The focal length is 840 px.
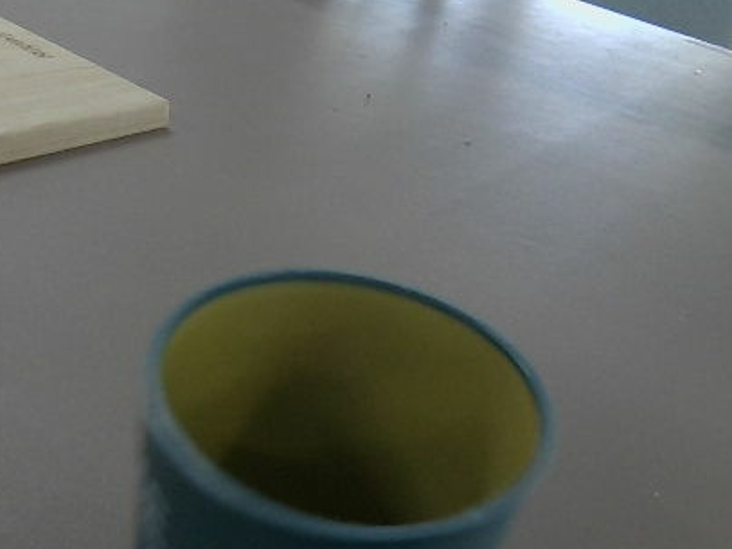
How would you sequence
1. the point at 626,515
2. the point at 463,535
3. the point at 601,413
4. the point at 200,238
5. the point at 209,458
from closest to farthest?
the point at 463,535
the point at 209,458
the point at 626,515
the point at 601,413
the point at 200,238

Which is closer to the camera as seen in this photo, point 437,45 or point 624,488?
point 624,488

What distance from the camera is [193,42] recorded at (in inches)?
26.44

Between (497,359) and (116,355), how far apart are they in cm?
17.2

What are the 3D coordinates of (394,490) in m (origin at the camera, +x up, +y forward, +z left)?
(-0.054, 0.208, -0.007)

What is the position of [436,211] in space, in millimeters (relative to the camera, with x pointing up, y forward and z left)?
(36, 489, -40)

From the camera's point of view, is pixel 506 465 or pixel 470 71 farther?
pixel 470 71

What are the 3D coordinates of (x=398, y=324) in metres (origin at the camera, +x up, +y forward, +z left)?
(-0.012, 0.197, -0.008)

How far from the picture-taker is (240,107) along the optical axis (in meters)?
0.565

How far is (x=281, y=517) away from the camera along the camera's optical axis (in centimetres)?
13.0

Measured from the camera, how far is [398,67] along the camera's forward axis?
2.431ft

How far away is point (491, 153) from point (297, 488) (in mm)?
419

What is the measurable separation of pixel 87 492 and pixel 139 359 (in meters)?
0.070

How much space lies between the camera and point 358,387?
0.673ft

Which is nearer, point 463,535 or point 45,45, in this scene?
point 463,535

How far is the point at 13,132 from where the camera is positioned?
1.351 ft

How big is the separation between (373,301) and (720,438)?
0.727 ft

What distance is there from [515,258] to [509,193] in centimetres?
9.2

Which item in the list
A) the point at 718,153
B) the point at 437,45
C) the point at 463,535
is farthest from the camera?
the point at 437,45

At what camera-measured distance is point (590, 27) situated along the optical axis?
111.8 cm

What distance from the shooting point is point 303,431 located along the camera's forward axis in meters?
0.211

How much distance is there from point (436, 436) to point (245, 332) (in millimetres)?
51

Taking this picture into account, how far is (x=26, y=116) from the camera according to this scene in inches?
16.97
